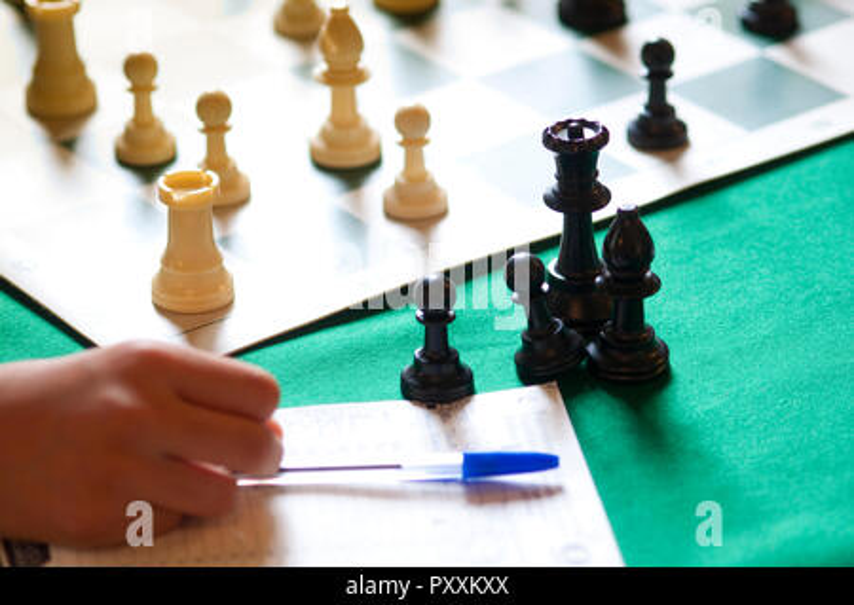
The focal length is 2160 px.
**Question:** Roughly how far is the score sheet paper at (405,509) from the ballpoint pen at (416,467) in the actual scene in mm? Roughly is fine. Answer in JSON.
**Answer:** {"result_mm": 22}

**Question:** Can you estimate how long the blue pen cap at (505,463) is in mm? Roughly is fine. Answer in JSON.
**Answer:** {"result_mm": 34}

